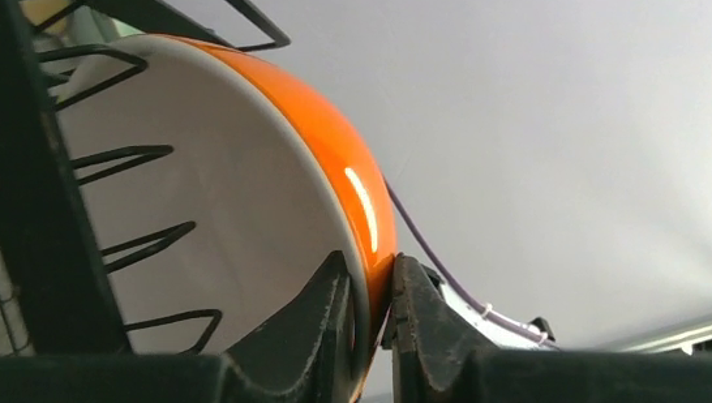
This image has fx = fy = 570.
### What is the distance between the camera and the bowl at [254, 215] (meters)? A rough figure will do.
0.17

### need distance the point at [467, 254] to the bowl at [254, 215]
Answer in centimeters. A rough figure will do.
80

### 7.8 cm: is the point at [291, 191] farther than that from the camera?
yes

